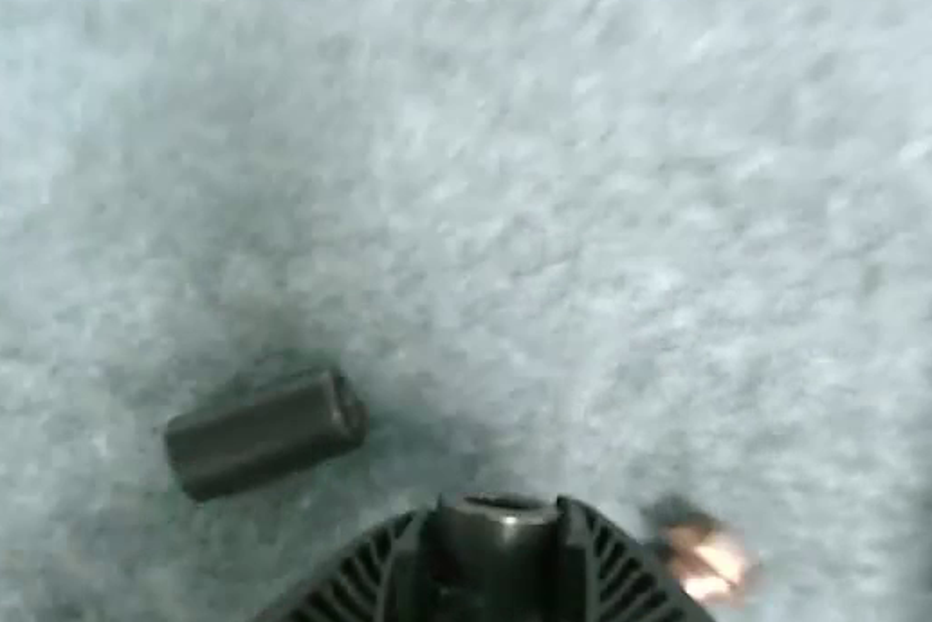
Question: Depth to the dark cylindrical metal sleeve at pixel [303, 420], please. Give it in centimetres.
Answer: 15.2 centimeters

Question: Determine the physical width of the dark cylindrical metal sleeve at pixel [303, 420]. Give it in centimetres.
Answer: 1.6 centimeters

